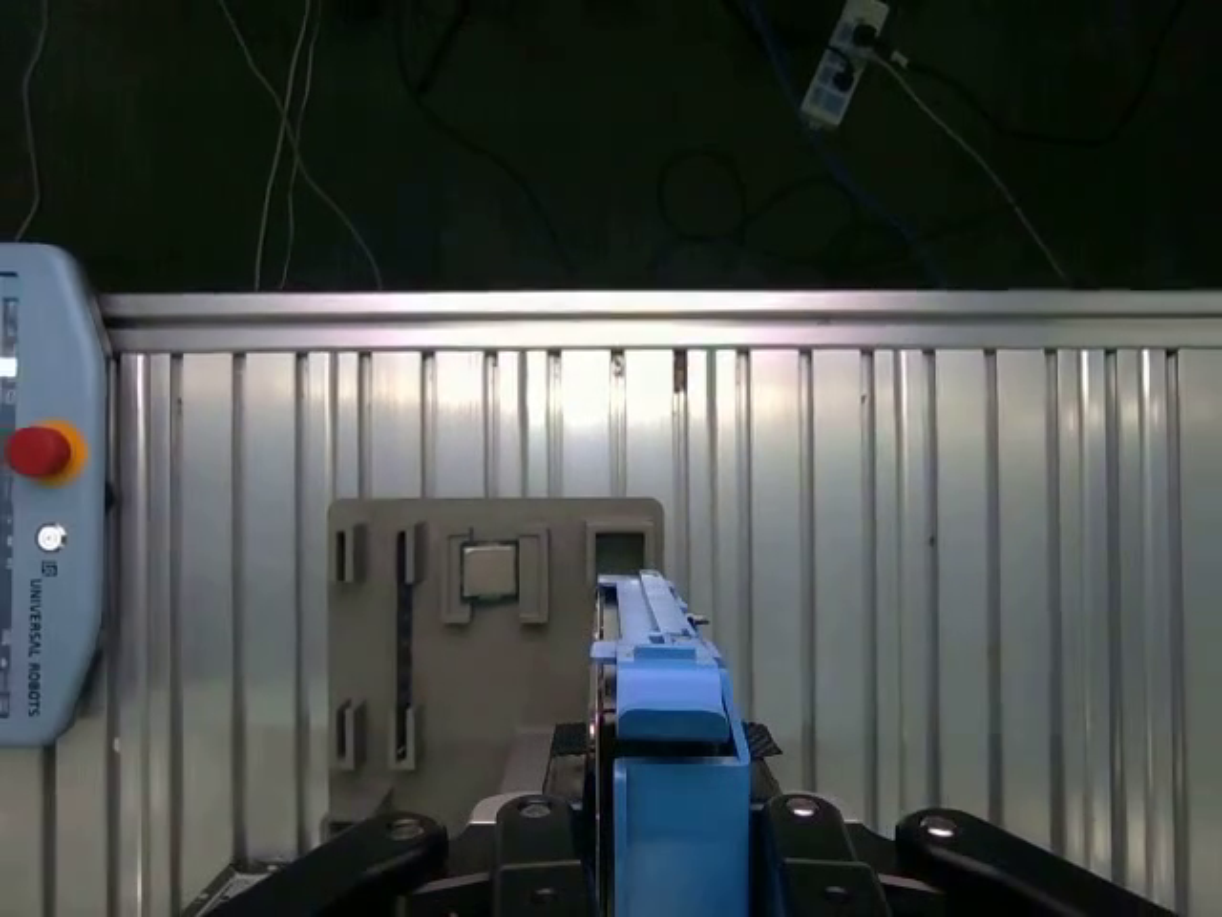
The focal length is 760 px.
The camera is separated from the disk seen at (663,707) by 12 centimetres.
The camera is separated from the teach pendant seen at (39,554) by 44 centimetres.
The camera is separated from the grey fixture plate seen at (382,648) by 47 centimetres.
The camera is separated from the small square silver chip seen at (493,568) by 46 centimetres.
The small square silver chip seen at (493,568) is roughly 3 centimetres across.
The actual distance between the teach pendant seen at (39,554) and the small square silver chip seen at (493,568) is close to 26 centimetres.
